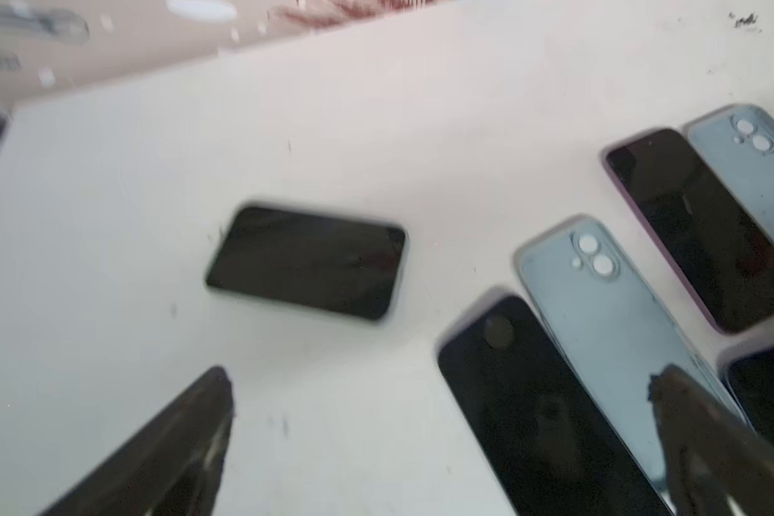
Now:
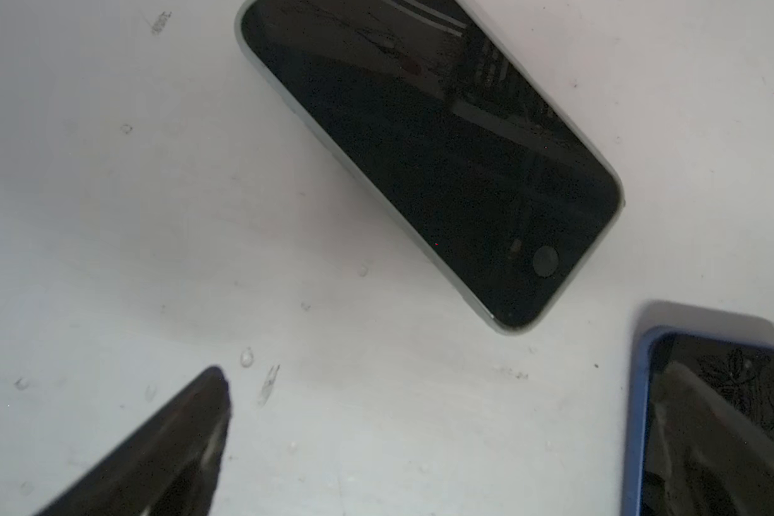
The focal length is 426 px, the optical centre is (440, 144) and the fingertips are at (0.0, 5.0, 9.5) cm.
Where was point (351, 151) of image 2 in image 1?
[276, 299]
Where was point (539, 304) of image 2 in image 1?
[384, 305]
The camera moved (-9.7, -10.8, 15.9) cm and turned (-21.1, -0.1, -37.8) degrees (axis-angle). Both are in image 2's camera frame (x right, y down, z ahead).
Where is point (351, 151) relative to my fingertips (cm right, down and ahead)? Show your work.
Match in image 1: (276, 299)
Lens distortion: small, but non-square pixels can throw off triangulation
Estimated depth ≈ 15.0 cm
Right of the camera = (x - centre x) × depth / focal length = (351 - 440) × 15.0 / 426 = -3.1 cm
Down from the camera = (y - centre y) × depth / focal length = (151 - 144) × 15.0 / 426 = 0.2 cm
From the fingertips = (right, down, depth) - fingertips = (-3.1, 0.2, 15.0) - (0.0, 5.0, 9.5) = (-3.1, -4.8, 5.5) cm
If I closed now, would that point be between the fingertips? no
